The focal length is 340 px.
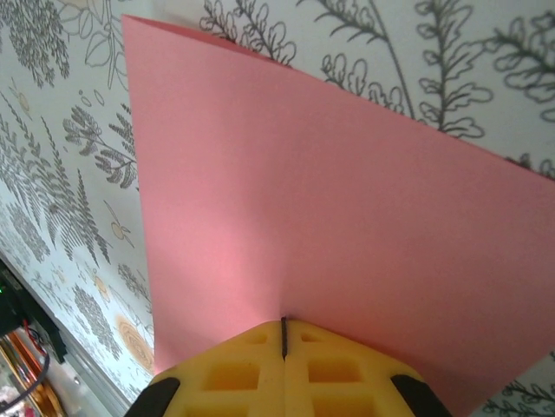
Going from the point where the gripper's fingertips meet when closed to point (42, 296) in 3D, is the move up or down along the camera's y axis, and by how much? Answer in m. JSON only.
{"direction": "down", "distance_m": 0.053}

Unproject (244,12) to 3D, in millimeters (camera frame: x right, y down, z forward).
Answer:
(-7, -36, 62)

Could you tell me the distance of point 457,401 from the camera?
0.222 feet

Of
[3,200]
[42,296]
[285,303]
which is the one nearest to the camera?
[285,303]

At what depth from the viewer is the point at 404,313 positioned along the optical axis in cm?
6.6

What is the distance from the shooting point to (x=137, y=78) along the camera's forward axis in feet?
0.279

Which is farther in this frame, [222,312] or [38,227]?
[38,227]

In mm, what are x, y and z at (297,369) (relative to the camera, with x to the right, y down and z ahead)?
(3, 31, 65)

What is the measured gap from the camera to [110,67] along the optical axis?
3.80 inches

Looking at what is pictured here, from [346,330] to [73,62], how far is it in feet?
0.379

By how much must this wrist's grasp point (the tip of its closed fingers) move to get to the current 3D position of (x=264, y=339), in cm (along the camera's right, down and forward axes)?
(-0.5, -0.4, -1.3)

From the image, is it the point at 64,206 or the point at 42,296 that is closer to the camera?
the point at 64,206

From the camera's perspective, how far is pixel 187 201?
0.309 ft

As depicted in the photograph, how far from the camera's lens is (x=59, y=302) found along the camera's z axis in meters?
0.293

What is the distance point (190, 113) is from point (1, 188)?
0.843 feet

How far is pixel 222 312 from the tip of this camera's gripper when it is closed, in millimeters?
25

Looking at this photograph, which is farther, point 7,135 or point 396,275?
point 7,135

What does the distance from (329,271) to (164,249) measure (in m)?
0.065

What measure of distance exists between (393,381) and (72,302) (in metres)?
0.272

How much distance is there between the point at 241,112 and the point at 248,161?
10 mm

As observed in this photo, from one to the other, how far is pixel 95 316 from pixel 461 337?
237 millimetres

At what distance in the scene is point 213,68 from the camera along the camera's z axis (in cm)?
6.9

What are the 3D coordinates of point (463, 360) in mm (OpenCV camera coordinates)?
(34, 28, 63)

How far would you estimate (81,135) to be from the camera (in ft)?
0.417

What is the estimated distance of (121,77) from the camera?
0.312 ft

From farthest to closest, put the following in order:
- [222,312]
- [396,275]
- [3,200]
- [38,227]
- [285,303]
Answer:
[3,200] → [38,227] → [222,312] → [285,303] → [396,275]

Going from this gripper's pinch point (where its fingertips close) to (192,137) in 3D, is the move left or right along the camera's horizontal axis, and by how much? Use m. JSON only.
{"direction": "left", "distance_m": 0.022}
